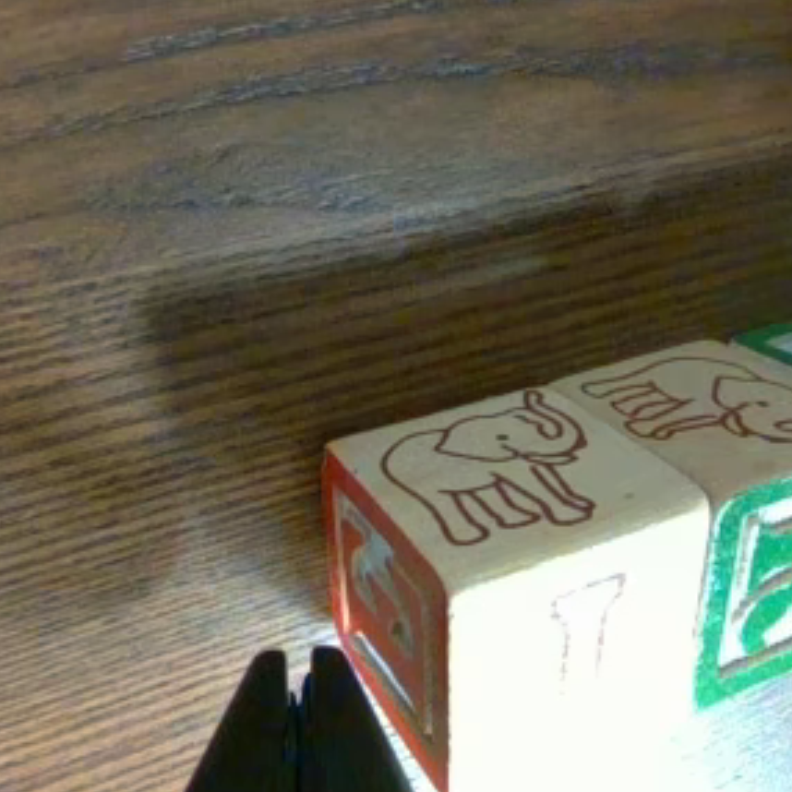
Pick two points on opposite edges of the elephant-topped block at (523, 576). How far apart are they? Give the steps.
Actual size ~ 3.9 cm
Edges: (479, 405), (570, 753)
Apparent size = sqrt((570 - 479)**2 + (753 - 405)**2) = 360 px
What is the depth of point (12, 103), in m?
0.081
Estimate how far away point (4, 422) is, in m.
0.091
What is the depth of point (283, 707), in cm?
8.1
